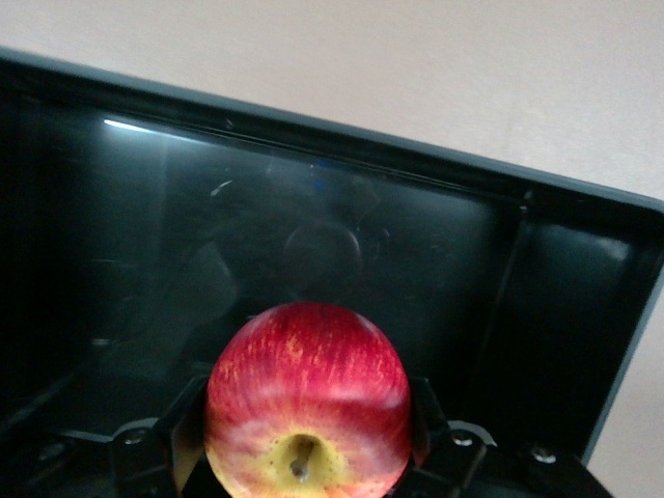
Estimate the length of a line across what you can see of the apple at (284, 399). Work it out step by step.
Actual size ~ 6.7 cm
Opposite edges: (205, 399), (410, 399)
Size in the image = 410 - 205 = 205 px
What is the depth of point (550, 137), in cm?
23.4
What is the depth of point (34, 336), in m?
0.256
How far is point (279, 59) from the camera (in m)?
0.224
